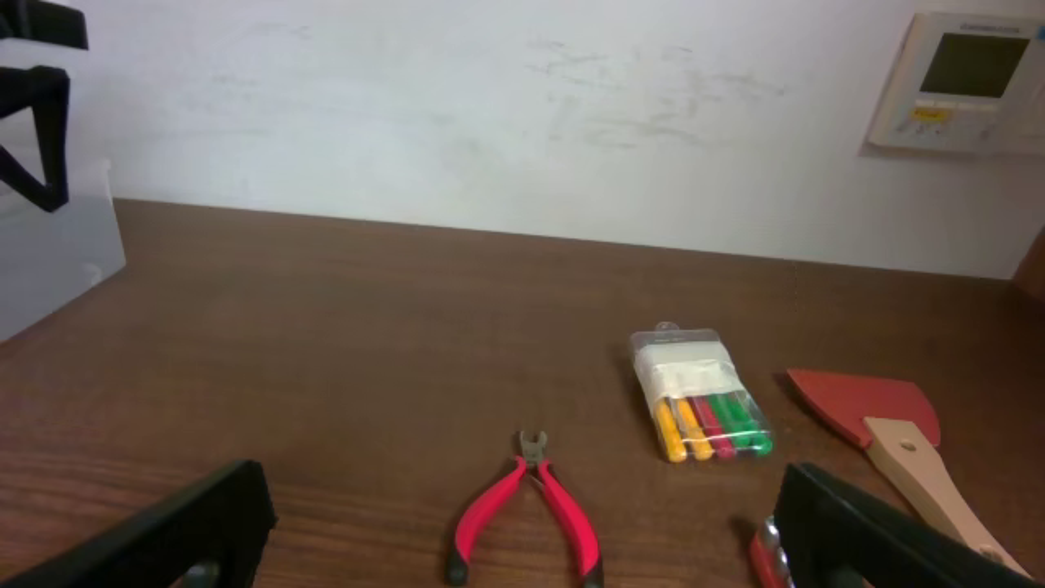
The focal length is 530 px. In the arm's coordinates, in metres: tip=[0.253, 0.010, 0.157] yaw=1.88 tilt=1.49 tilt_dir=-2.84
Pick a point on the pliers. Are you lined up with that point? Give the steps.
Pliers: pixel (531, 464)
Going straight down, the gripper lands: below the image
Offset right in the image ≈ 0.020 m
Offset up in the image ≈ 0.156 m
Image right, in the arm's axes = (cos(yaw), sin(yaw)) = (cos(1.88), sin(1.88)) = (-0.304, 0.953)
Image up, in the arm's axes = (-sin(yaw), cos(yaw)) = (-0.953, -0.304)
Move = offset right · image right + offset up · image up = 0.020 · (-0.304, 0.953) + 0.156 · (-0.953, -0.304) = (-0.155, -0.028) m
New position = tip + move = (0.253, 0.010) + (-0.155, -0.028) = (0.098, -0.018) m
Length of the move = √((-0.155)² + (-0.028)²) = 0.158 m
Lined up (within 0.02 m)? 0.158 ≥ 0.02, so no
